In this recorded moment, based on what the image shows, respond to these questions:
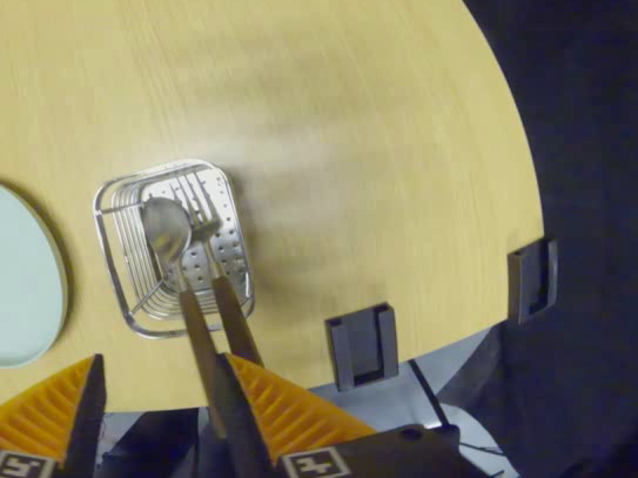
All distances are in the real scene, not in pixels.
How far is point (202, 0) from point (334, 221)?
0.787 ft

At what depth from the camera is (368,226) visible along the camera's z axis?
0.301 m

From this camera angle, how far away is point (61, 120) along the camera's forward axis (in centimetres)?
24.2

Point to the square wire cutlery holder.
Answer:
(125, 282)

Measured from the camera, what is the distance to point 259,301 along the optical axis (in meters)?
0.291

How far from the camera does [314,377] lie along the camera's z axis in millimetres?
313

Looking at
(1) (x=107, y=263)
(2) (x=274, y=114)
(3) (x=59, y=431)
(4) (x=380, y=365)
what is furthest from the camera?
(4) (x=380, y=365)

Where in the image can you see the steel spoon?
(166, 228)

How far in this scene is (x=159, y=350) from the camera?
0.939 feet

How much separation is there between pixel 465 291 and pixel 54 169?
14.99 inches

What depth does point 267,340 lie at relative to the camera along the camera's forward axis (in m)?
0.298

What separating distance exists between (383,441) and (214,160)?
0.812 ft

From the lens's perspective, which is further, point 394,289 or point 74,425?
point 394,289

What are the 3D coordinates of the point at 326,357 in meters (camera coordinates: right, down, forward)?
(0.014, 0.114, 0.312)

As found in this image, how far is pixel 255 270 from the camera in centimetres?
28.7

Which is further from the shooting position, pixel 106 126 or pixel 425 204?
pixel 425 204

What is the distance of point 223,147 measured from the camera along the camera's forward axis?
0.892ft

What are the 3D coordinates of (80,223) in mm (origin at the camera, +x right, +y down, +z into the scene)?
(-187, -11, 257)

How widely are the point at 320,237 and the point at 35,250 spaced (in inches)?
9.23
